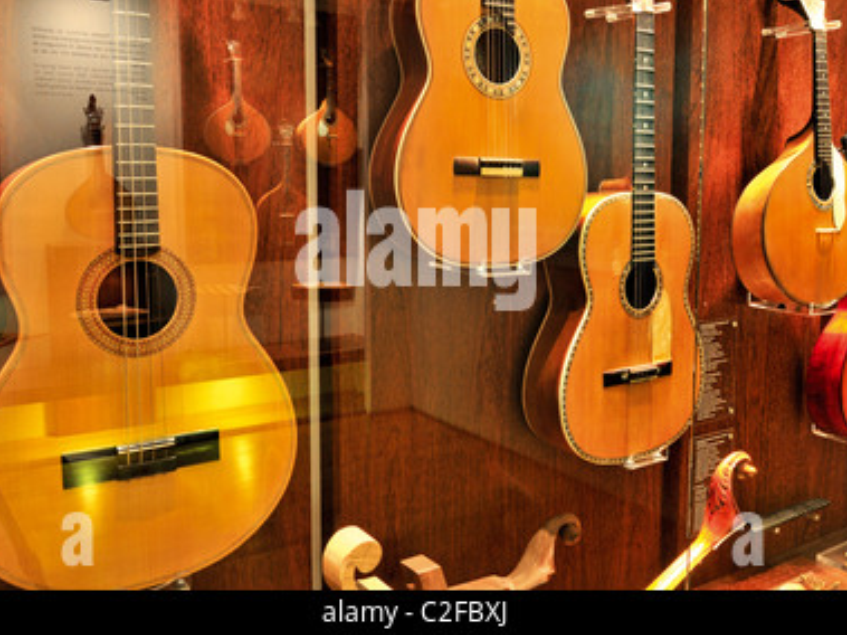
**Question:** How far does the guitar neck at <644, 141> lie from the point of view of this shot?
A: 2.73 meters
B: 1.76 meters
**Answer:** B

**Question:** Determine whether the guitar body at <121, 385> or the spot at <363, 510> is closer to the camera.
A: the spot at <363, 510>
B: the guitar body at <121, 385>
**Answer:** B

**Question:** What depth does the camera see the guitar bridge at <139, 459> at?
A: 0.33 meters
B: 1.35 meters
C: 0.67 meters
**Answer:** B

